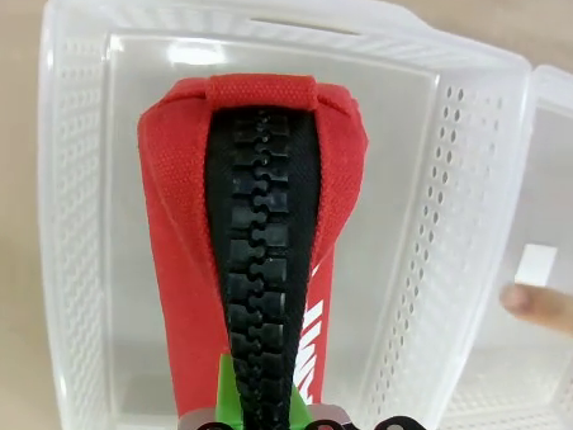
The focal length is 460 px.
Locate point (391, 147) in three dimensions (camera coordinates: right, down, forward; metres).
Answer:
(0.062, -0.040, 0.268)

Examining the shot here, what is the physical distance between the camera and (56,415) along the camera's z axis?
29.1 centimetres

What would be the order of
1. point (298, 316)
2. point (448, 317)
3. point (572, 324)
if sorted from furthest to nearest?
point (448, 317)
point (572, 324)
point (298, 316)

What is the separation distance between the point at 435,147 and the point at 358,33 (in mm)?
100

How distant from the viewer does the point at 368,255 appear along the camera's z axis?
288 mm

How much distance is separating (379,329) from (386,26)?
8.04 inches

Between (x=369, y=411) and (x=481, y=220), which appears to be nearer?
(x=481, y=220)

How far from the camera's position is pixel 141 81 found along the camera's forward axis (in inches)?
9.17

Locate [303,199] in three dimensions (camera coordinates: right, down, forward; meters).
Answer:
(0.004, -0.003, 0.103)

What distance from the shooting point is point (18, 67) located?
21.8 cm

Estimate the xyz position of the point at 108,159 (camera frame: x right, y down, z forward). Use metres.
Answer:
(-0.098, -0.032, 0.241)

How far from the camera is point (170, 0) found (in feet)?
0.528

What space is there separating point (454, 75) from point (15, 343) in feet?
1.069

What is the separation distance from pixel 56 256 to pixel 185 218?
0.363 ft

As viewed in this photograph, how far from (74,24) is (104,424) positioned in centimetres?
25.0

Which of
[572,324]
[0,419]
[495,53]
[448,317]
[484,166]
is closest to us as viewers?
[572,324]

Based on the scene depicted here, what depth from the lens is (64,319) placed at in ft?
0.648

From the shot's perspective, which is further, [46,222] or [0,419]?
[0,419]

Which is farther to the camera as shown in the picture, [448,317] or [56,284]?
[448,317]

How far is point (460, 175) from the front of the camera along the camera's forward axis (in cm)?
24.1

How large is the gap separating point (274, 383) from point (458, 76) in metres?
0.205

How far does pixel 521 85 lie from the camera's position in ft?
0.636

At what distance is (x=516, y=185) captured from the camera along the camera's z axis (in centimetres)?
20.8
